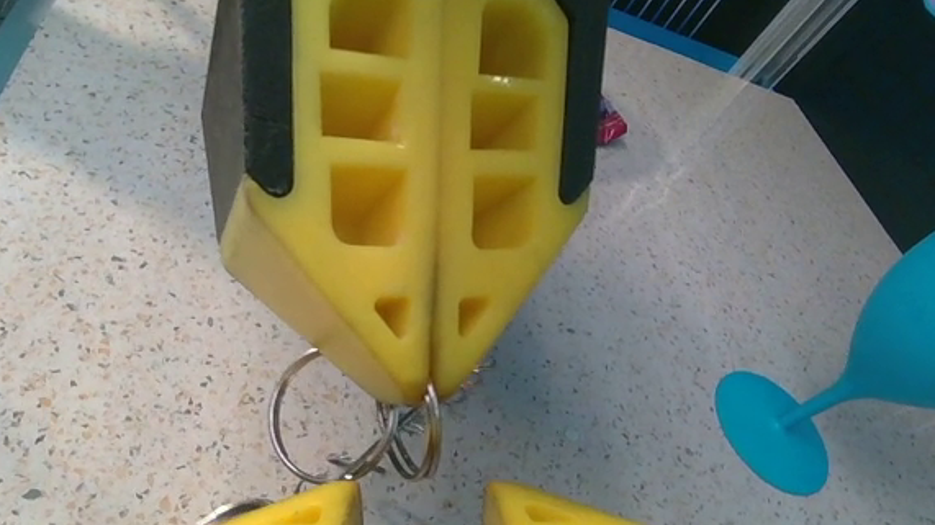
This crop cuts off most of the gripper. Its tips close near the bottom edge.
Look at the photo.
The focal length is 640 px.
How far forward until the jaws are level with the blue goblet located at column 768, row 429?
8.4 in

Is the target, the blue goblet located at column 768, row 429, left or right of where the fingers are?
right

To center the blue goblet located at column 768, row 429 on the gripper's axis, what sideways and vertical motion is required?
7.7 in to the right; 6.3 in down

